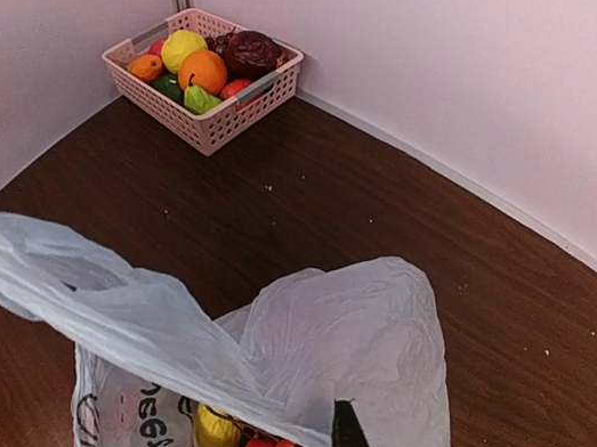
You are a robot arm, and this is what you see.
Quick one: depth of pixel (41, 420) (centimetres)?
33.2 cm
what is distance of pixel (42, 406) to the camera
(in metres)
0.341 m
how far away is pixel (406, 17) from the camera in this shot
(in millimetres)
430 mm
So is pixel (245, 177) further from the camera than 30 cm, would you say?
yes
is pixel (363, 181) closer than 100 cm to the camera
yes
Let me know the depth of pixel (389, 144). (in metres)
0.559 m
